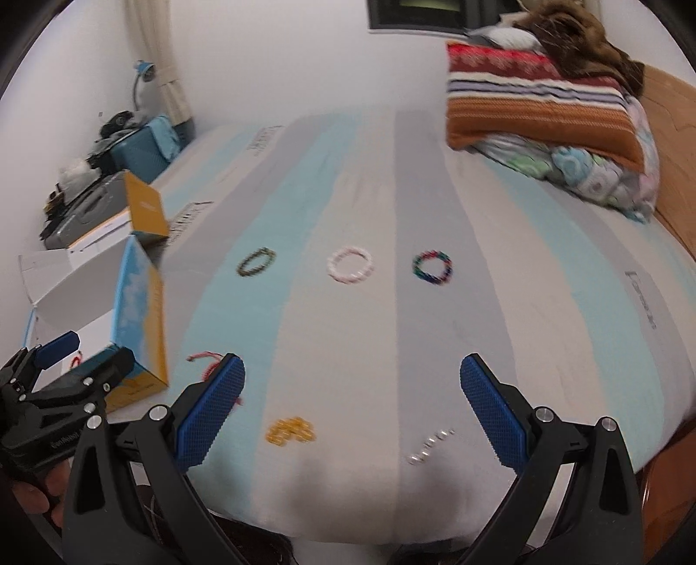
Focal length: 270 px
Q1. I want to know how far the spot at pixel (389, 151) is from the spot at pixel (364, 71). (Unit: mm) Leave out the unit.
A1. 529

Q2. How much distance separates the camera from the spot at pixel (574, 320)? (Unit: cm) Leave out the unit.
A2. 30

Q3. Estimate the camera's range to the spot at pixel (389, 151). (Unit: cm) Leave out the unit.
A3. 75

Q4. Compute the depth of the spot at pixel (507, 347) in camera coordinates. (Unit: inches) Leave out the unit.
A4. 12

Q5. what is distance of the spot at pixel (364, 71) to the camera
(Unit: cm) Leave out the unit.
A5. 89

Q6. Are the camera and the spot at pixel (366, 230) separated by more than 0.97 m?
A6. no

